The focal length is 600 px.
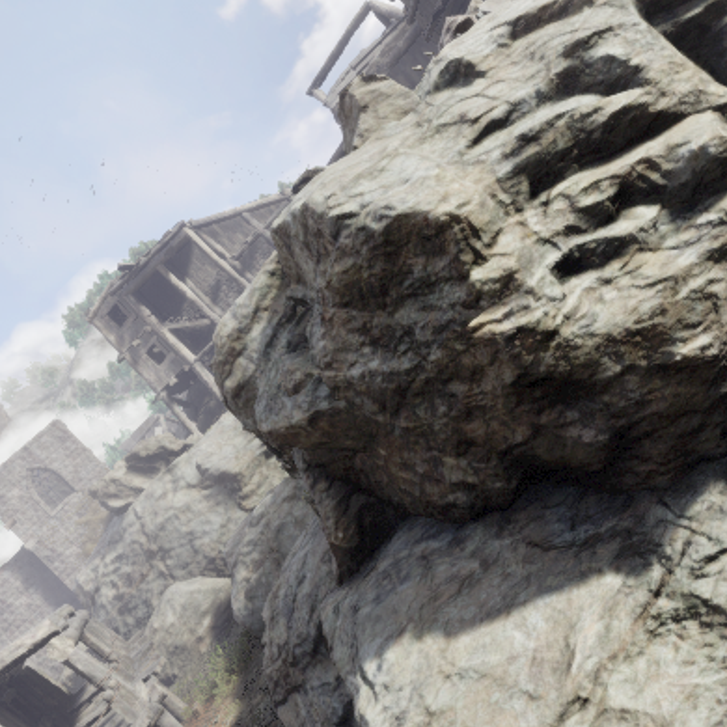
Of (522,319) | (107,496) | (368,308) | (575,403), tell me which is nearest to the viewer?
(522,319)

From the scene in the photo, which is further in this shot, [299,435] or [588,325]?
[299,435]

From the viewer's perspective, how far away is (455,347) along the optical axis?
4.75 meters

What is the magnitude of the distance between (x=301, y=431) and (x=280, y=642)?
4606 millimetres

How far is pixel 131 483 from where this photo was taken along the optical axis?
26330 millimetres

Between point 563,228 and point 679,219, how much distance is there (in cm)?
85

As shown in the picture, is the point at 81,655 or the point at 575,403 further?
the point at 81,655

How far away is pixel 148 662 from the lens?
17.0 m

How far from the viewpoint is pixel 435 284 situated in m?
4.75

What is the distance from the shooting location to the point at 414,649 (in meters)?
5.26

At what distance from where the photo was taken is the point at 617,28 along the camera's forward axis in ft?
15.7

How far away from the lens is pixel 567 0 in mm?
5153

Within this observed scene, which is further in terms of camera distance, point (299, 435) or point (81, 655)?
point (81, 655)

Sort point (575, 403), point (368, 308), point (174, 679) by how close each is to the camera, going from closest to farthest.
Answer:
point (575, 403)
point (368, 308)
point (174, 679)

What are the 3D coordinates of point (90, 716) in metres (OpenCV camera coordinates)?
(-6.99, 8.90, 16.30)

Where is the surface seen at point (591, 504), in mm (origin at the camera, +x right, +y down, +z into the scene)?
(1947, 1165, 5259)

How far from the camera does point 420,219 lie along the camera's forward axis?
14.7ft

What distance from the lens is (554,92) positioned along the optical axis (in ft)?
16.2

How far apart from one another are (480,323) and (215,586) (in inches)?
837

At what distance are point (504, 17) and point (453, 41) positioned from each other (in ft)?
2.01

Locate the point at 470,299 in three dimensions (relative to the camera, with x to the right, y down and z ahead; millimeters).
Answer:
(827, -517, 4574)

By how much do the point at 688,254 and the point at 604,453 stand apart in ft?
5.39

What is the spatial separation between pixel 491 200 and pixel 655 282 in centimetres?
138
